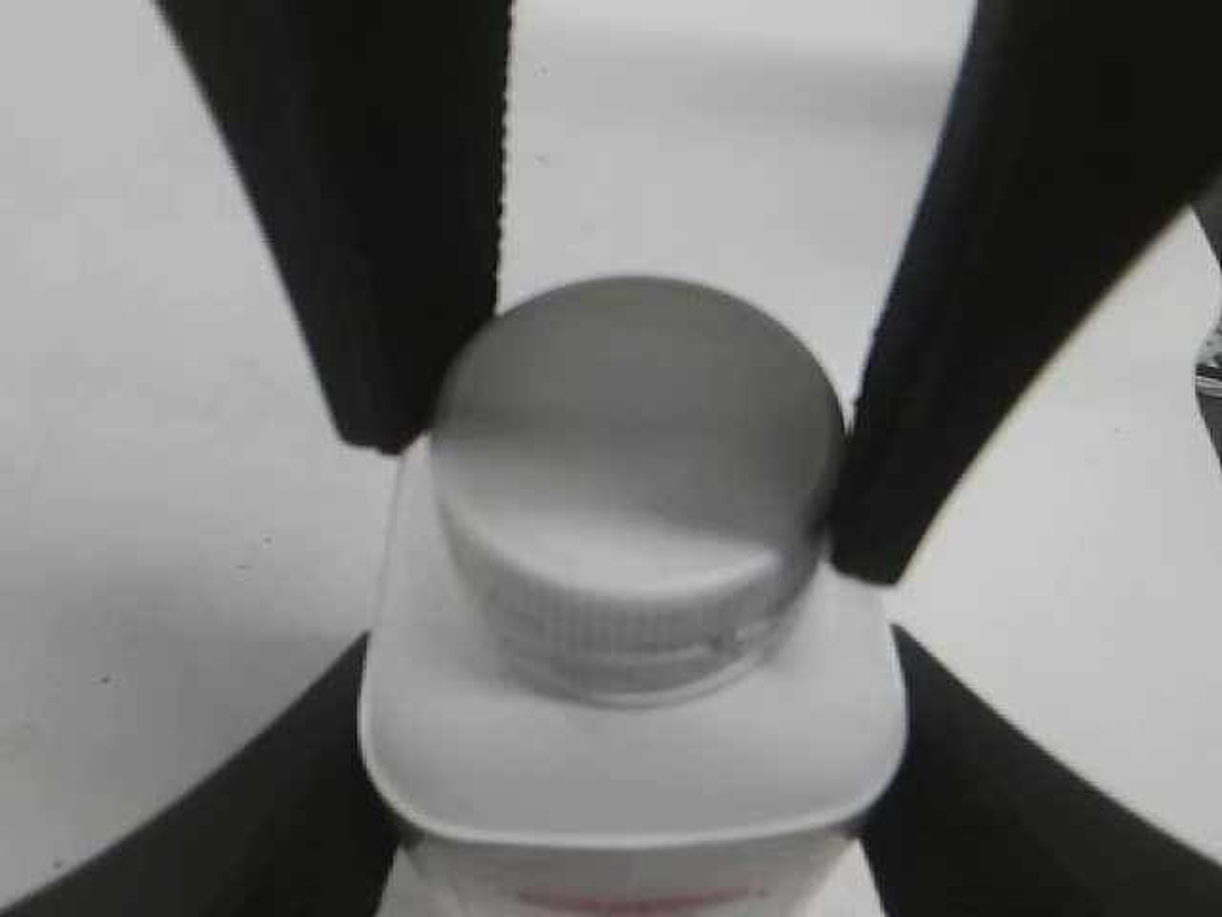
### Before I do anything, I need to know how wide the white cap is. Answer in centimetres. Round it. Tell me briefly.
Around 3cm across.

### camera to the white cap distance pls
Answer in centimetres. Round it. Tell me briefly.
Somewhere near 8cm.

